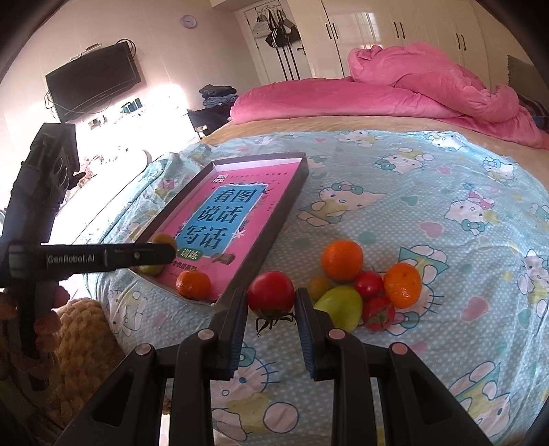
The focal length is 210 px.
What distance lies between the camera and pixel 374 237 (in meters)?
0.229

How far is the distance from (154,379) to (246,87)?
3.314 meters

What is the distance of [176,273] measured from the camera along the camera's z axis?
265mm

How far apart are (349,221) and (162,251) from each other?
211 mm

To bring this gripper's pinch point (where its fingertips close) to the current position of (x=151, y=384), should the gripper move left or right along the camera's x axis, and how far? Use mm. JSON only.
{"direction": "left", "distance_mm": 43}

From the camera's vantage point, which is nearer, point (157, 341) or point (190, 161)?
point (157, 341)

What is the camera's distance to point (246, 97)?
2.625ft

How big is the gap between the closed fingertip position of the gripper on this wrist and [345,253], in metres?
0.096

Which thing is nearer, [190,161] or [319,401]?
[319,401]

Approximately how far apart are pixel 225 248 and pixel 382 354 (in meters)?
0.234

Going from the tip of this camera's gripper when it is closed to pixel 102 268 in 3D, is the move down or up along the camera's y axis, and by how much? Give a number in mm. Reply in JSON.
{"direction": "up", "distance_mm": 19}

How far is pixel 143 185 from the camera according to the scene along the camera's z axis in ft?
1.925

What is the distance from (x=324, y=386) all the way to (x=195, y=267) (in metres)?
0.208

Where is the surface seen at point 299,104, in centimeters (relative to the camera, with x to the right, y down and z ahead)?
(10.0, -50.9, 66.5)

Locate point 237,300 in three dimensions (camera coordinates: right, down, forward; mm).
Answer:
(-18, 31, 105)

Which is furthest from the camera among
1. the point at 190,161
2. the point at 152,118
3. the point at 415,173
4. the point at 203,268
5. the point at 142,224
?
the point at 152,118

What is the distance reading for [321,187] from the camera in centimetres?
32.2

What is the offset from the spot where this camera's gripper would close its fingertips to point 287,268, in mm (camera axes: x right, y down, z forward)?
(15, -6, 103)

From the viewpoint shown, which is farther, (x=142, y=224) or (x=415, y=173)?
(x=142, y=224)

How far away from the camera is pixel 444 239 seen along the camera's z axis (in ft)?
0.629

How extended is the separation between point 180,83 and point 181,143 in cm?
86.6

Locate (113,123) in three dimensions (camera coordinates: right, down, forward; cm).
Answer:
(-107.9, -79.3, 96.0)

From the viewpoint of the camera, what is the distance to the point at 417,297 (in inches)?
5.94

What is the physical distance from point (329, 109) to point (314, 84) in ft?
0.721

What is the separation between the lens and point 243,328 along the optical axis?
0.095 m

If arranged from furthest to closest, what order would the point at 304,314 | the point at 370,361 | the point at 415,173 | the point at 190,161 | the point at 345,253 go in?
the point at 190,161 → the point at 415,173 → the point at 345,253 → the point at 304,314 → the point at 370,361

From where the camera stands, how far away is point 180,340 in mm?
198
